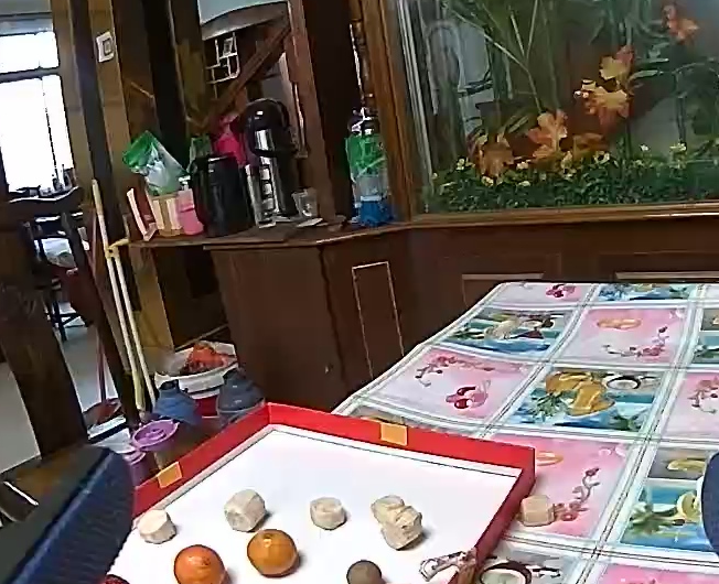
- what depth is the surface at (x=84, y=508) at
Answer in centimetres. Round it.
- 10 cm
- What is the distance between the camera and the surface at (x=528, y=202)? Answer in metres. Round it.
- 1.65 m
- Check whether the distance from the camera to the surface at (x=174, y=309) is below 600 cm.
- yes
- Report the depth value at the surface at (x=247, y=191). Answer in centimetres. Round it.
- 207 cm
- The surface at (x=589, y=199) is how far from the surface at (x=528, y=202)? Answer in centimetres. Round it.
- 16 cm
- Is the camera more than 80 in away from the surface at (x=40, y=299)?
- no
